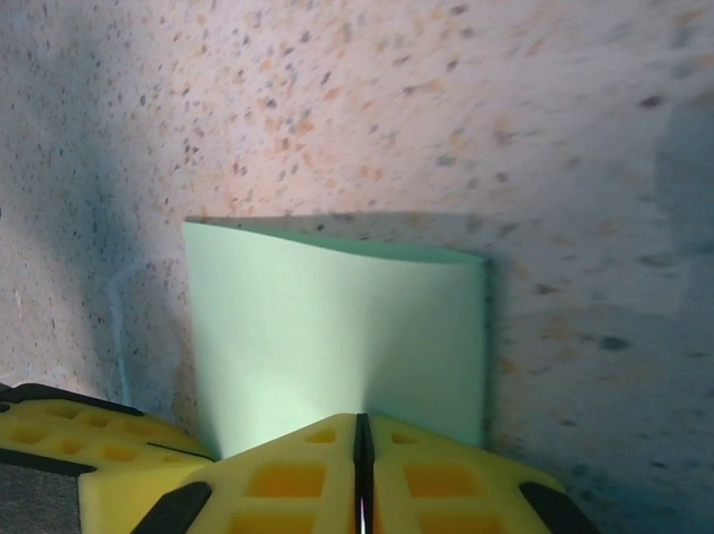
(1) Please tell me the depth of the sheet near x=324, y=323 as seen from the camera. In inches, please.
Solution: Estimated at 3.8 in.
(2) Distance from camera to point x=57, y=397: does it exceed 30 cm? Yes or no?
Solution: No
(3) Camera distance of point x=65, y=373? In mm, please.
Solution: Point x=65, y=373 sits about 223 mm away.
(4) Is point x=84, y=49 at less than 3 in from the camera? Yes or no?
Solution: No
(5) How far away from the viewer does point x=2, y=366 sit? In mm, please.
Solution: Approximately 311 mm.
